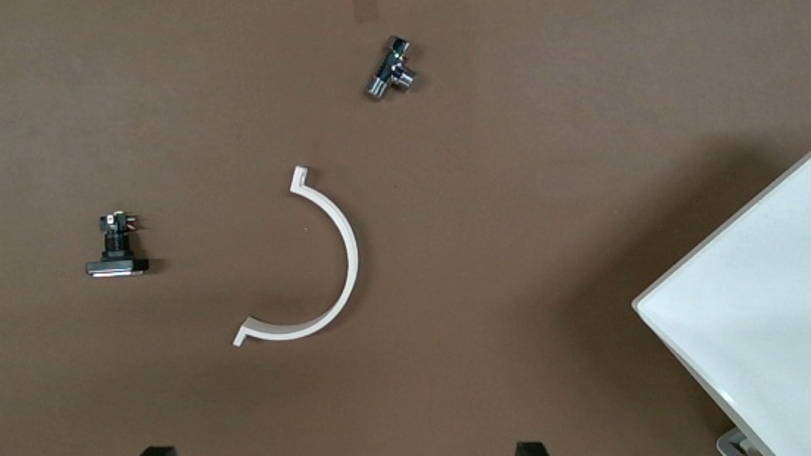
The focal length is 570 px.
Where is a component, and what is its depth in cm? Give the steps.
Location: (118, 264)
Endpoints: (114, 212), (118, 275)
Size in the image = √((118 − 114)² + (275 − 212)²) = 63 px
Actual size ≈ 6.4 cm
Depth = focal length × actual size / size in the image = 570 × 6.4 / 63 = 57.9 cm
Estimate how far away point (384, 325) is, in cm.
58.8
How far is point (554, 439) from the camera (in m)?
0.595
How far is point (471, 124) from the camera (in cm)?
55.5
